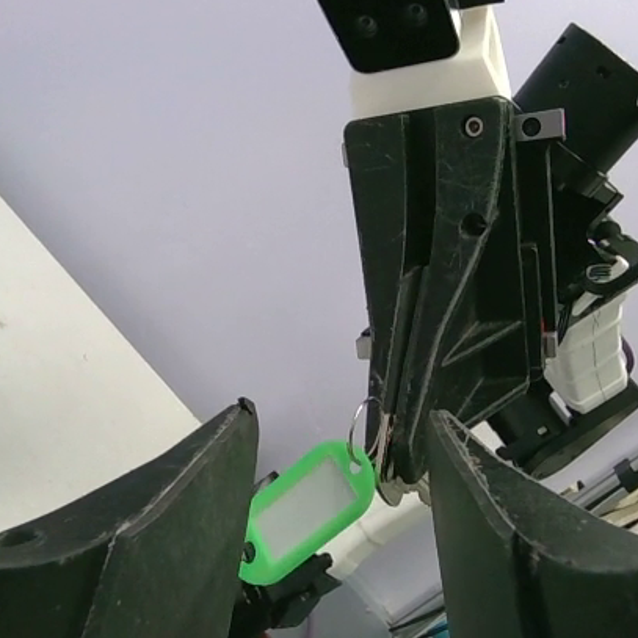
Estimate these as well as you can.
Operator: Distance between end-effector fingertips and the tag near x=325, y=491?
Robot: The tag near x=325, y=491 lies roughly 0.022 metres from the fingertips.
